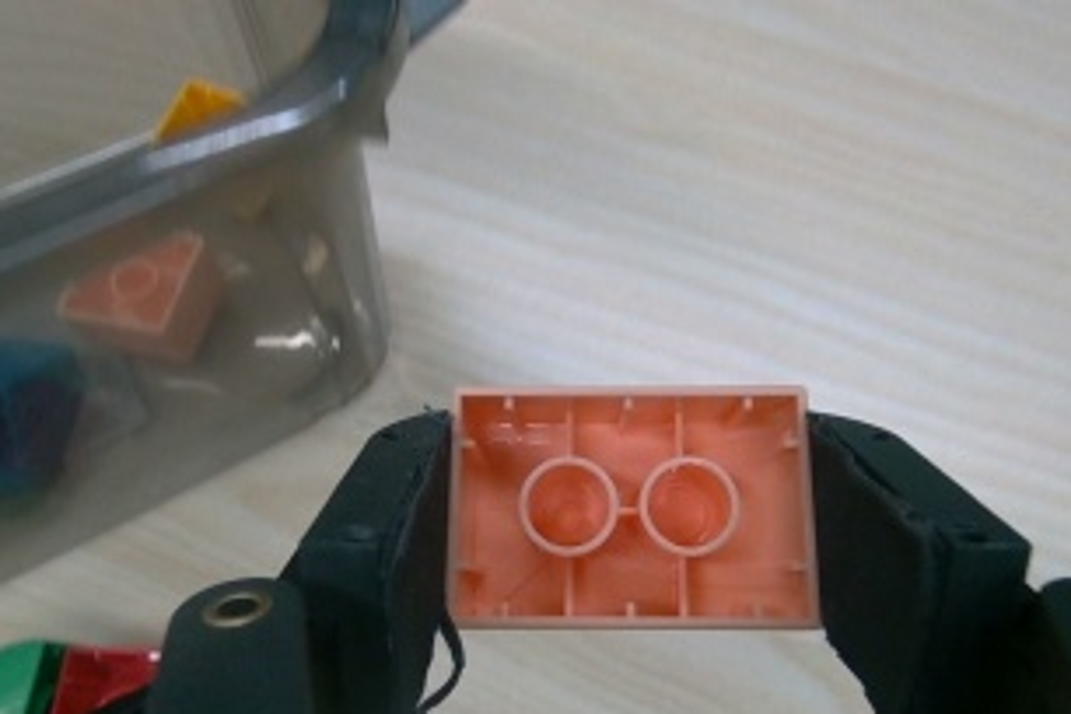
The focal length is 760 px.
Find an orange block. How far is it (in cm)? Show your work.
Location: (631, 491)
Edge pixels: (633, 390), (633, 624)
Apparent size = 624 - 390 = 234 px
Physical size ≈ 2.8 cm
Distance = focal length · physical size / apparent size = 760 · 2.8 / 234 = 9.1 cm
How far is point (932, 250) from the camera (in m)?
0.259
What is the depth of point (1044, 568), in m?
0.220
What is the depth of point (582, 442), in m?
0.096
